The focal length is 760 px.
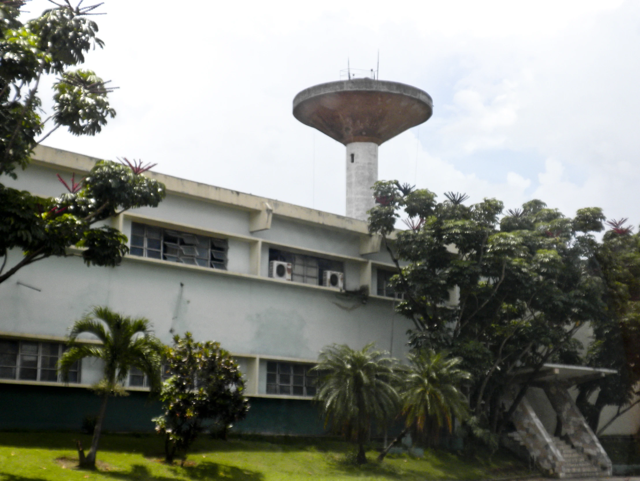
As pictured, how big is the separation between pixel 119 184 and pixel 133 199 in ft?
1.44

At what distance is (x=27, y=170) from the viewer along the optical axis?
61.7ft

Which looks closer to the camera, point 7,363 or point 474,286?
point 7,363

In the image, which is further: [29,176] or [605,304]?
[605,304]

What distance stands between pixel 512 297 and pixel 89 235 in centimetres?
1409

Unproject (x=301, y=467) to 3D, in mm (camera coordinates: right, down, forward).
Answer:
(-471, 5866, 19562)

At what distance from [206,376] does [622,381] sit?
59.9 feet

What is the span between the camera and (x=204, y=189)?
22047 mm

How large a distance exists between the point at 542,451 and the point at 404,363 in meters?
5.57

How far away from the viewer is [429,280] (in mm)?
23578

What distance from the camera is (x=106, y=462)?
16.2 meters

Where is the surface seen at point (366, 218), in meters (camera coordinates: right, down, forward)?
(2.05, -0.94, 33.12)

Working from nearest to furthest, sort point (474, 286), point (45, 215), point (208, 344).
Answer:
point (45, 215) → point (208, 344) → point (474, 286)

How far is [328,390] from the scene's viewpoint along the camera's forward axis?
781 inches

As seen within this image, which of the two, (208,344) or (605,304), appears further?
(605,304)

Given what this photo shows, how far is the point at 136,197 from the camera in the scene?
50.9 ft

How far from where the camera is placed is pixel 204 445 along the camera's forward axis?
19719mm

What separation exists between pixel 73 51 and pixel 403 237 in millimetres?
12591

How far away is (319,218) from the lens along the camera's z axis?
984 inches

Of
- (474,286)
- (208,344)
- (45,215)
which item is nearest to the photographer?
(45,215)

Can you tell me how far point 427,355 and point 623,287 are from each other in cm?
954

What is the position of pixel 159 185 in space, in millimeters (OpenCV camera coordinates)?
(-3424, -1161, 16109)

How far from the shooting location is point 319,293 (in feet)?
81.8
